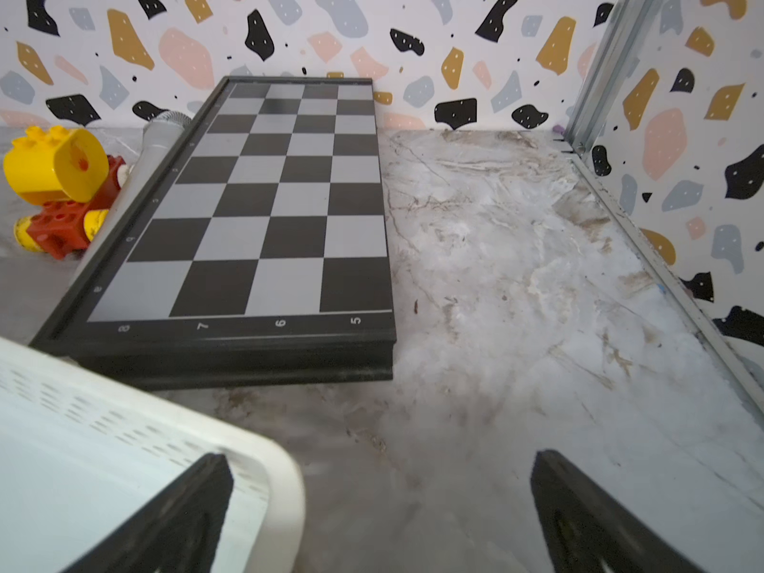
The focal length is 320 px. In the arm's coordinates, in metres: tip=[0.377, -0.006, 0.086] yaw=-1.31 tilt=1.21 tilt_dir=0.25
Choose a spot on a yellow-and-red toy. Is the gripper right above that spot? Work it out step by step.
Yellow-and-red toy: pixel (59, 170)
Where the gripper would land: (379, 517)
Gap right in the image ≈ -0.231 m
Gap up in the image ≈ 0.180 m
Image right, in the arm's axes = (cos(yaw), sin(yaw)) = (cos(-1.31), sin(-1.31)) = (0.258, -0.966)
Image up, in the arm's axes = (-sin(yaw), cos(yaw)) = (0.966, 0.258)
Move = gap right * image right + gap up * image up = -0.231 * (0.258, -0.966) + 0.180 * (0.966, 0.258) = (0.114, 0.270) m
New position = tip + move = (0.377, -0.006) + (0.114, 0.270) = (0.491, 0.264) m
Length of the move = sqrt(0.114^2 + 0.270^2) = 0.293 m
Lined up (within 0.02 m)? 0.293 >= 0.02, so no
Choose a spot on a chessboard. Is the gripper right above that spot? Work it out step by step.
Chessboard: pixel (234, 283)
Where the gripper would land: (379, 517)
Gap right in the image ≈ -0.086 m
Gap up in the image ≈ 0.097 m
Image right, in the arm's axes = (cos(yaw), sin(yaw)) = (cos(-1.31), sin(-1.31)) = (0.258, -0.966)
Image up, in the arm's axes = (-sin(yaw), cos(yaw)) = (0.966, 0.258)
Move = gap right * image right + gap up * image up = -0.086 * (0.258, -0.966) + 0.097 * (0.966, 0.258) = (0.072, 0.108) m
New position = tip + move = (0.377, -0.006) + (0.072, 0.108) = (0.449, 0.102) m
Length of the move = sqrt(0.072^2 + 0.108^2) = 0.130 m
Lined up (within 0.02 m)? 0.130 >= 0.02, so no
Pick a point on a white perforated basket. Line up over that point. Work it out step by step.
White perforated basket: pixel (56, 448)
Where the gripper would land: (379, 517)
Gap right in the image ≈ -0.158 m
Gap up in the image ≈ 0.021 m
Image right, in the arm's axes = (cos(yaw), sin(yaw)) = (cos(-1.31), sin(-1.31)) = (0.258, -0.966)
Image up, in the arm's axes = (-sin(yaw), cos(yaw)) = (0.966, 0.258)
Move = gap right * image right + gap up * image up = -0.158 * (0.258, -0.966) + 0.021 * (0.966, 0.258) = (-0.020, 0.158) m
New position = tip + move = (0.377, -0.006) + (-0.020, 0.158) = (0.357, 0.152) m
Length of the move = sqrt((-0.020)^2 + 0.158^2) = 0.159 m
Lined up before the move (within 0.02 m)? 0.159 >= 0.02, so no
